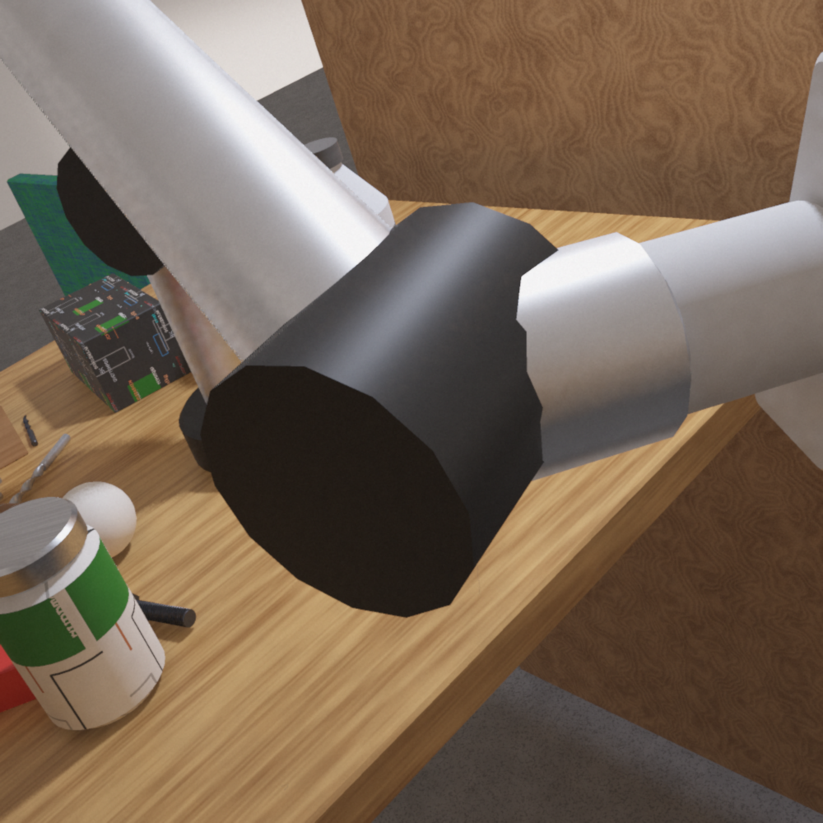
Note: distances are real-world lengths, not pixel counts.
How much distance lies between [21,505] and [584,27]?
63.2 centimetres

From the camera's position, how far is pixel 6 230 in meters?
5.023

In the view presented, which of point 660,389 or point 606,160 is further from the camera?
point 606,160

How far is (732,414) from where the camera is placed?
0.587m

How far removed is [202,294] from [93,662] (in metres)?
0.234

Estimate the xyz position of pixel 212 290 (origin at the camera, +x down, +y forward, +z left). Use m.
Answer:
(-0.037, 0.309, 0.060)

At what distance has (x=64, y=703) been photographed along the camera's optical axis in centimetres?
48.1

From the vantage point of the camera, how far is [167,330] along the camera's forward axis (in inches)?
31.49

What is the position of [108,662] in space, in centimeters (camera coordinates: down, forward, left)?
(11.8, 47.9, 14.2)

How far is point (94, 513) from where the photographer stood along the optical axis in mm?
596

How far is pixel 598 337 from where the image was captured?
27.0 cm

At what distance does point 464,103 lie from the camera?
3.355ft

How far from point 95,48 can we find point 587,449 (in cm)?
23.1

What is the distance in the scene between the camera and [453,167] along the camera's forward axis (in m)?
1.085

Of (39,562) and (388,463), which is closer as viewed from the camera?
(388,463)

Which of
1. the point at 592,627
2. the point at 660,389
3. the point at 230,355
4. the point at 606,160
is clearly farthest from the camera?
the point at 592,627

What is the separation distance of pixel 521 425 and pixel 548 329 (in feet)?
0.091

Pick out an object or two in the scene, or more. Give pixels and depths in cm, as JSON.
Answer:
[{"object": "jar", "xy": [72, 617], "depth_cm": 46.2}, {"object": "box", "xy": [116, 341], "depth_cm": 78.0}]
